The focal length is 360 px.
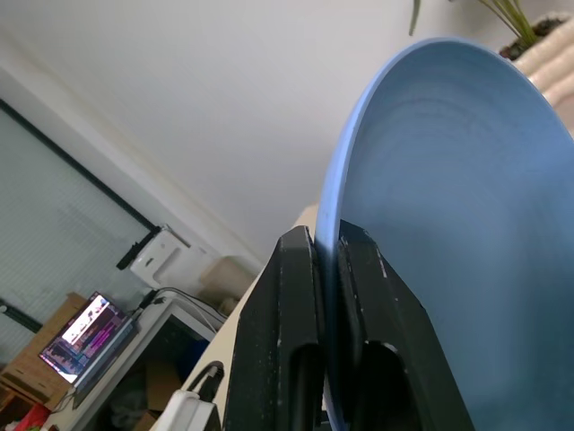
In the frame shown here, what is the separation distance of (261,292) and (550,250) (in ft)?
0.55

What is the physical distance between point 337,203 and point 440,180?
89 millimetres

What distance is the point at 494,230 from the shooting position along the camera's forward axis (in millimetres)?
165

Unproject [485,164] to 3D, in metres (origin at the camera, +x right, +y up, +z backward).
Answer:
(0.095, 0.024, -0.164)

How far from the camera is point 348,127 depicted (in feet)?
0.30

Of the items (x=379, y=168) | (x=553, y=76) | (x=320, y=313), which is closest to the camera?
(x=320, y=313)

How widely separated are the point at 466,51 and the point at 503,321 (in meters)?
0.11

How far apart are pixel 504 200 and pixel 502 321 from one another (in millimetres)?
57

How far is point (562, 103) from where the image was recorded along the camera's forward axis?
0.44m

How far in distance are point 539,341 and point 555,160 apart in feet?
0.29

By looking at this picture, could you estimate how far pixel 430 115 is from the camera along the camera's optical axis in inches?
5.53

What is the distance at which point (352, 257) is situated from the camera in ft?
0.24

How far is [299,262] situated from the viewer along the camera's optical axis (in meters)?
0.07

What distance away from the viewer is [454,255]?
5.92 inches

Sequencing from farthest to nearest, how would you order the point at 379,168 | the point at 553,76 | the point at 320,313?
the point at 553,76, the point at 379,168, the point at 320,313

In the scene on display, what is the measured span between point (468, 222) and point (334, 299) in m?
0.11

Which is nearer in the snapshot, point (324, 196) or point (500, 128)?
point (324, 196)

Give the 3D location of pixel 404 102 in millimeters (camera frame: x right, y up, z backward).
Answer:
(45, 41, -129)

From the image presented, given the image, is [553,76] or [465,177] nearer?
[465,177]

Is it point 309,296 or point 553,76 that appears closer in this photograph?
point 309,296

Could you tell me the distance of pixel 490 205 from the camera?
0.17 meters

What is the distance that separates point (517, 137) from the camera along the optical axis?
0.17m

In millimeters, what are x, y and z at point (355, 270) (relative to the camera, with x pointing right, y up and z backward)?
(15, -11, -70)
